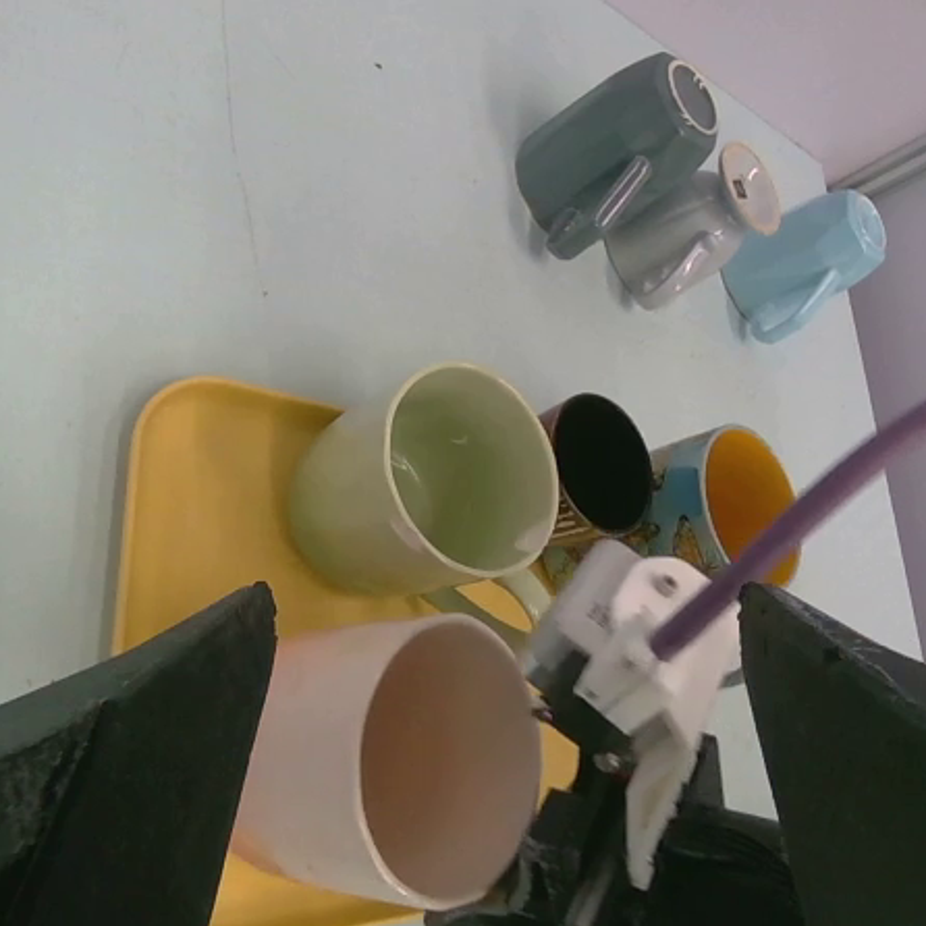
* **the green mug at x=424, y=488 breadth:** 11 centimetres
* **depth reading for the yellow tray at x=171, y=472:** 32 centimetres
